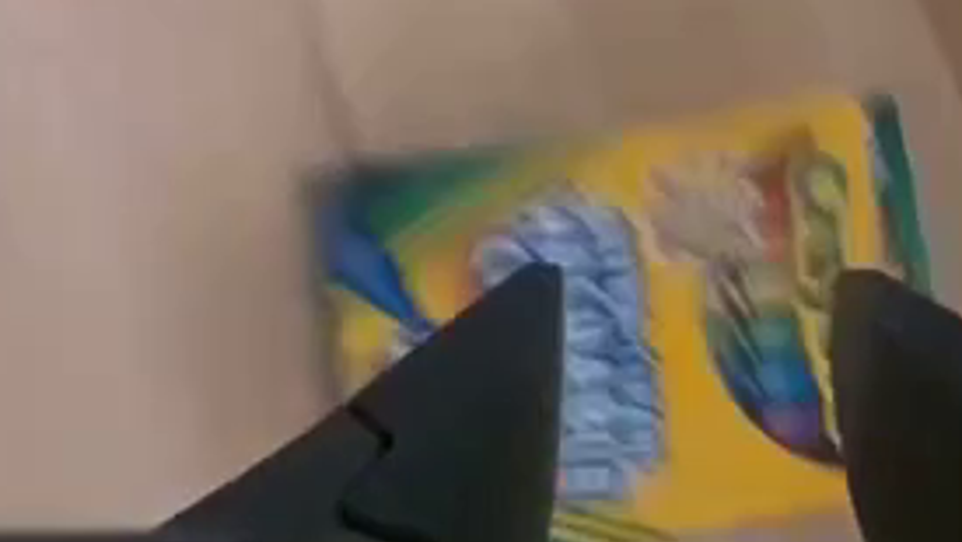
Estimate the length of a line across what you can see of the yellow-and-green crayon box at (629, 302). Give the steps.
Actual span ~ 6.8 cm
Opposite edges: (603, 138), (666, 535)
Span in the image = sqrt((666 - 603)**2 + (535 - 138)**2) = 402 px
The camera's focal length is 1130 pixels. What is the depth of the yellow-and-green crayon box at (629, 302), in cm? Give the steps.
Distance from the camera = focal length * actual span / span in the image = 1130 * 6.8 / 402 = 19.1 cm
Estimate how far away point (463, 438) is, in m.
0.069
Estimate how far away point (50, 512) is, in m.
0.194
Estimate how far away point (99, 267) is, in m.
0.200
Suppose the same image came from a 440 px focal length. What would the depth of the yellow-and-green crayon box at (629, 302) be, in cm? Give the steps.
Distance from the camera = focal length * actual span / span in the image = 440 * 6.8 / 402 = 7.4 cm
